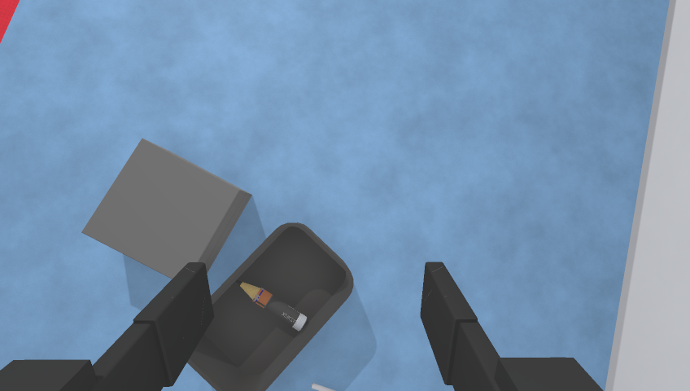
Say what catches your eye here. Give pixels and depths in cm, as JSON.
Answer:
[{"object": "box", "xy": [167, 211], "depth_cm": 30.3}, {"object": "marker", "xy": [274, 305], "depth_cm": 33.8}, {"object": "bin", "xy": [256, 333], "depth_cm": 35.0}]

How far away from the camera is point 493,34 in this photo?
1.370 ft

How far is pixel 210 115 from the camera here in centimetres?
37.2

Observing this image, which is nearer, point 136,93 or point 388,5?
point 136,93

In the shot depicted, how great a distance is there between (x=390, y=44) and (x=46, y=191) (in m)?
0.48

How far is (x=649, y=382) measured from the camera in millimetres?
389

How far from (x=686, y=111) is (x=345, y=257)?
1.854 feet

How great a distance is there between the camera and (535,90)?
415 millimetres

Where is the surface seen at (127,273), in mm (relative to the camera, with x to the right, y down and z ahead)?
(-263, 94, 347)

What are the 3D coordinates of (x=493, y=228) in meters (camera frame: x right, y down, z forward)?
(0.202, 0.045, 0.390)

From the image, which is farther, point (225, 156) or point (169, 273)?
point (225, 156)

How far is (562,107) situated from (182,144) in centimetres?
52.9

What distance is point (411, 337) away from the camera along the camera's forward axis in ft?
1.21

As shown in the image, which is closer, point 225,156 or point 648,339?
point 225,156

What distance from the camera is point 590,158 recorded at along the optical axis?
16.23 inches

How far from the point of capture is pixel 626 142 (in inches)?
16.51

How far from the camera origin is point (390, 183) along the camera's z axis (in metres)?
0.38

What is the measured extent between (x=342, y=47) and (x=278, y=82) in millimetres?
102
